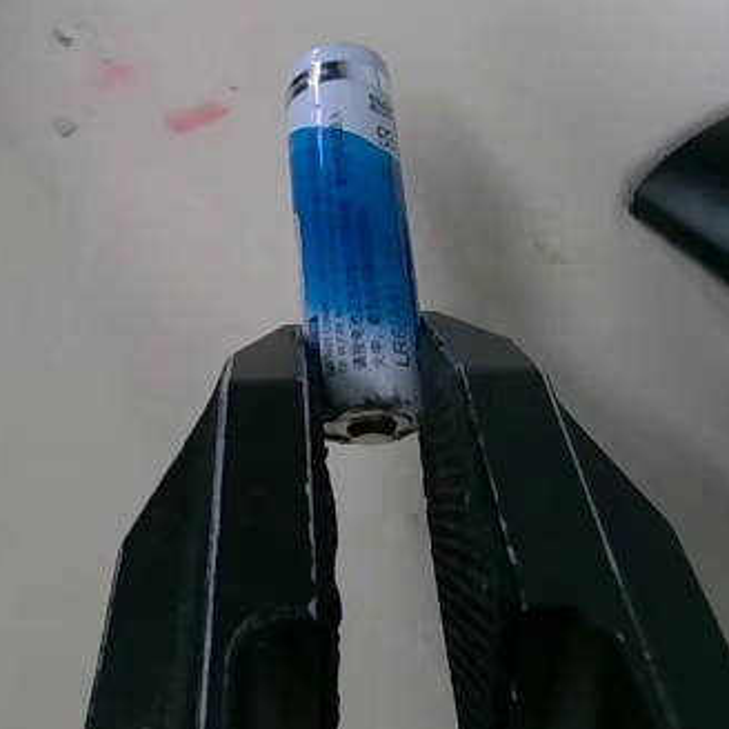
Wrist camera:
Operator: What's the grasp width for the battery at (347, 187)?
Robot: Around 1.3 cm, I'd say.
